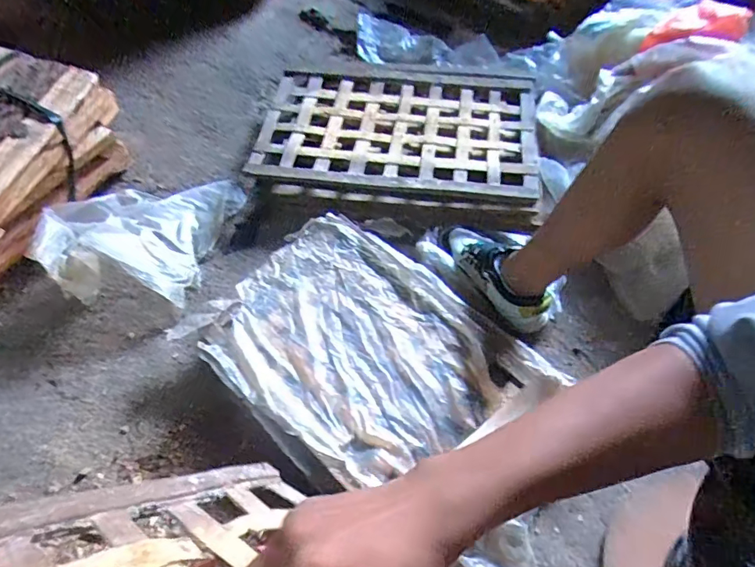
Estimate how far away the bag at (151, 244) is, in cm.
88.8
